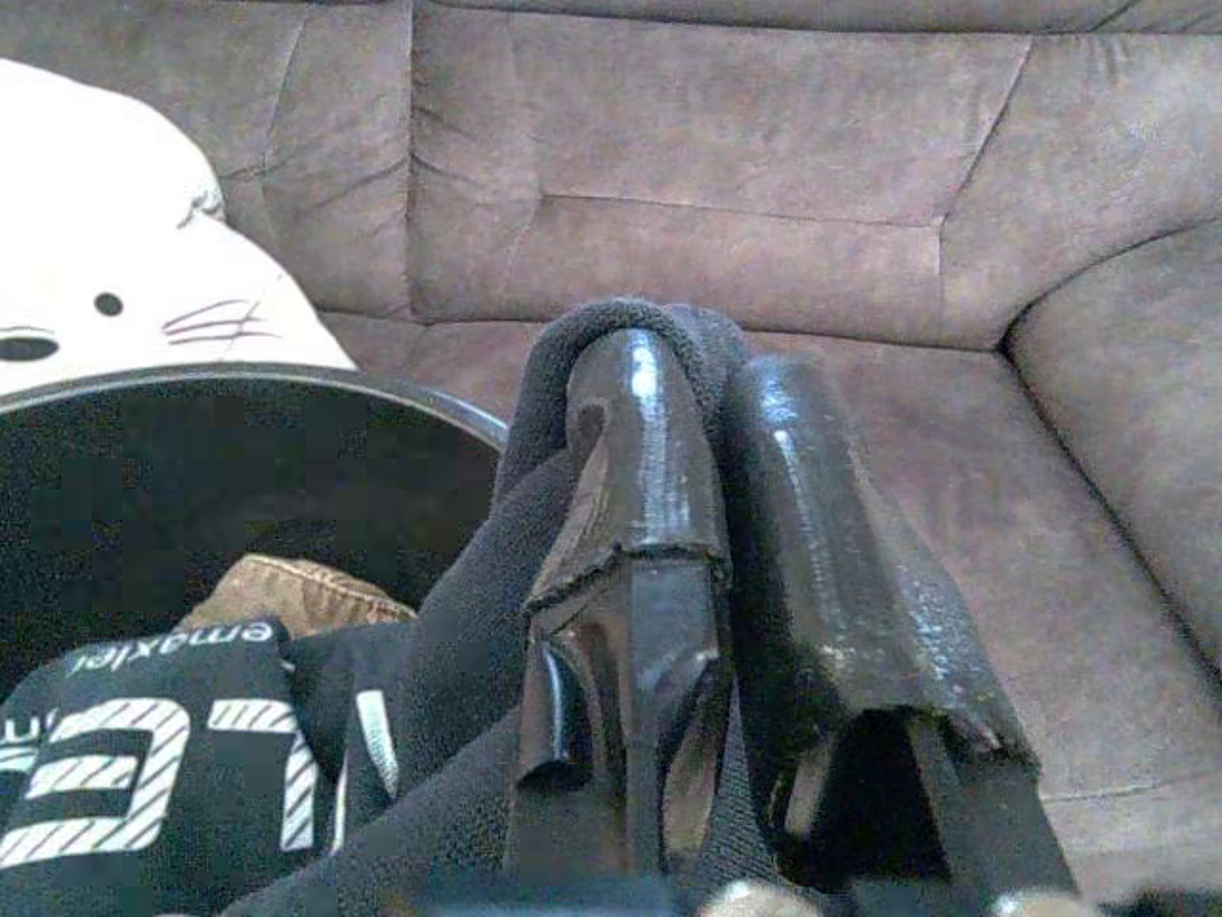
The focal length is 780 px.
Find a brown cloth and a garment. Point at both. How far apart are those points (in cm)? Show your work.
Brown cloth: at (287, 587), depth: about 32.9 cm
Garment: at (451, 661), depth: about 12.4 cm
Difference in the image plane: about 11.5 cm
Depth difference = 32.9 - 12.4 = 20.5 cm
Straight-line distance = sqrt(difference in the image plane^2 + depth difference^2) = sqrt(11.5^2 + 20.5^2) = 23.5 cm
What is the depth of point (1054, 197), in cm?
77.7
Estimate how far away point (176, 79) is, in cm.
78.9
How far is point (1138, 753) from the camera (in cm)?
52.3
